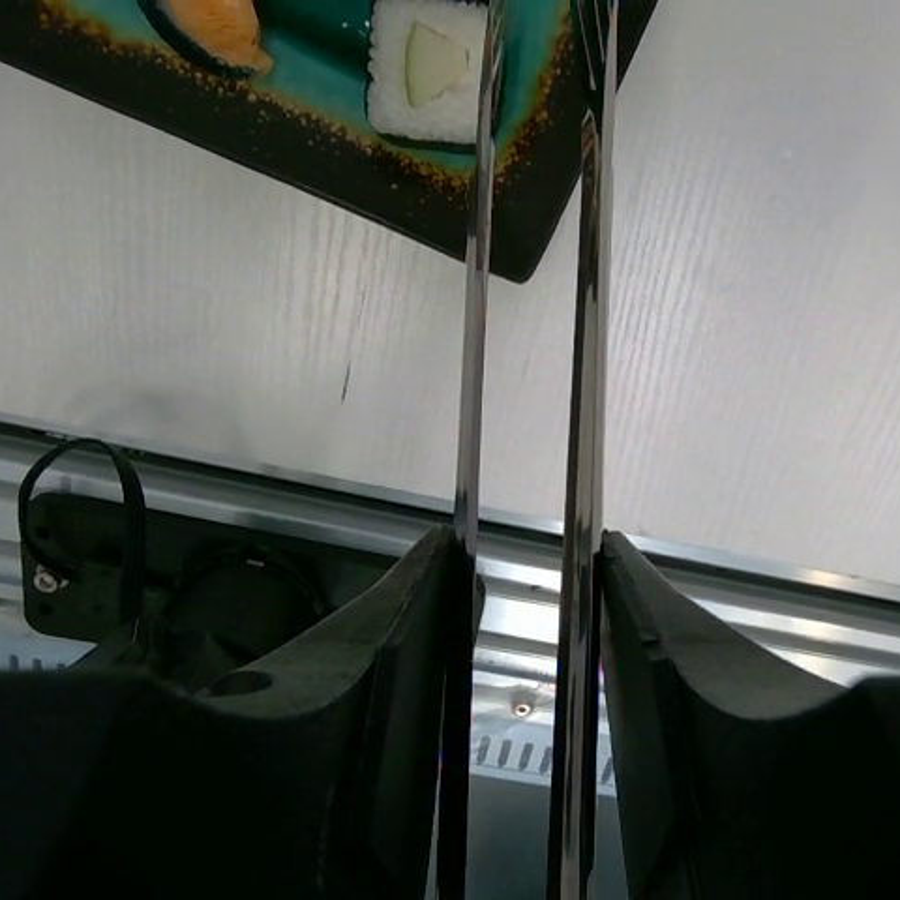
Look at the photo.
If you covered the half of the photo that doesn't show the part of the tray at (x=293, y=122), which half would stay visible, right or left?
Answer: Left.
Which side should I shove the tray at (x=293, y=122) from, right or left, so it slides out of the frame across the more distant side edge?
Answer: Left.
